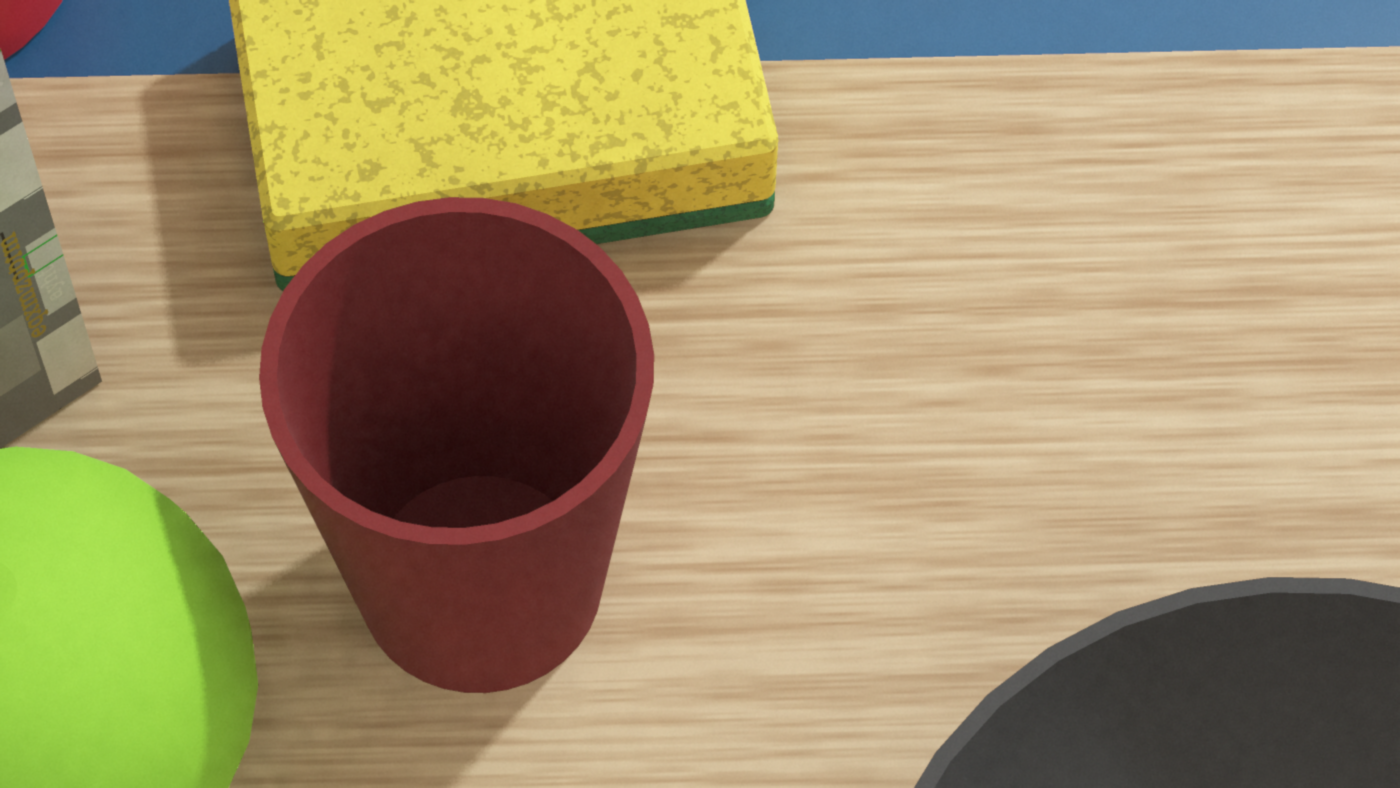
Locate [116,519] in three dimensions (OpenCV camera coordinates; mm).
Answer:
(-99, 21, 577)

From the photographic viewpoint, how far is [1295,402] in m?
0.668

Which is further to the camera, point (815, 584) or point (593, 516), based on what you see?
point (815, 584)

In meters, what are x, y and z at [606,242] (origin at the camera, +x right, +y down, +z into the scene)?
(-0.019, -0.030, 0.682)

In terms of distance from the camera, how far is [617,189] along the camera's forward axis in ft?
2.182

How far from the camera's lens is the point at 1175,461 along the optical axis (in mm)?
662

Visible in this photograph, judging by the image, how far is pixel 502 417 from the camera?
637 mm

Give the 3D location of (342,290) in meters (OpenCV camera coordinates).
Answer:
(-0.062, -0.018, 0.590)

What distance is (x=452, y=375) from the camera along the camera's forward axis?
626 millimetres

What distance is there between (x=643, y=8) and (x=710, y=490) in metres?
0.098

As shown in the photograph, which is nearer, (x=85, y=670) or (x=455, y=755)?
(x=85, y=670)

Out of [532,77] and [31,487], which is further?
[532,77]

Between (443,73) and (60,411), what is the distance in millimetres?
100

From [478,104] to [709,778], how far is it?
0.460 ft

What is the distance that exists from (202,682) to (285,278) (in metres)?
0.121

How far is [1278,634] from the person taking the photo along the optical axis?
59.9cm

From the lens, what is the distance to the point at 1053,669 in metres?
0.586

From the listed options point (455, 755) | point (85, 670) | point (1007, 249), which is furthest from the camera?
point (1007, 249)

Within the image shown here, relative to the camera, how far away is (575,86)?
2.192 feet

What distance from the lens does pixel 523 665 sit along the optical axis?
0.627 m

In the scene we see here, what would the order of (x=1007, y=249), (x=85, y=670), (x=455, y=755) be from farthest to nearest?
1. (x=1007, y=249)
2. (x=455, y=755)
3. (x=85, y=670)

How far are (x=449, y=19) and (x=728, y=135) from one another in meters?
0.061

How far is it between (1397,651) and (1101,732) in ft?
0.177
